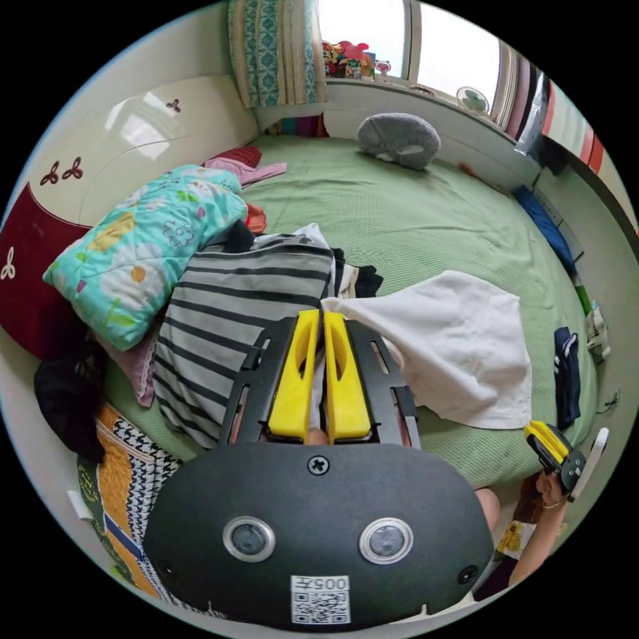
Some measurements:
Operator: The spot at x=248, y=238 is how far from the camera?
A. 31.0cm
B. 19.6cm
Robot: A
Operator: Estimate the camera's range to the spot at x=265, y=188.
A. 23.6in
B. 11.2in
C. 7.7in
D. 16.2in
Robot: A
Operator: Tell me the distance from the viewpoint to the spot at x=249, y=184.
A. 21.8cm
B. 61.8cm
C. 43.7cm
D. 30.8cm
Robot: B
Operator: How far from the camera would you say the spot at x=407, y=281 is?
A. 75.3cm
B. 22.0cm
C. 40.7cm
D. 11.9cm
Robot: C
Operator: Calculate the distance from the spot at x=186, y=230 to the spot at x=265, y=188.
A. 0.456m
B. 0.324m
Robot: A
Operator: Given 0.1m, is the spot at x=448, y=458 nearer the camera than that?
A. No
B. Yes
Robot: A
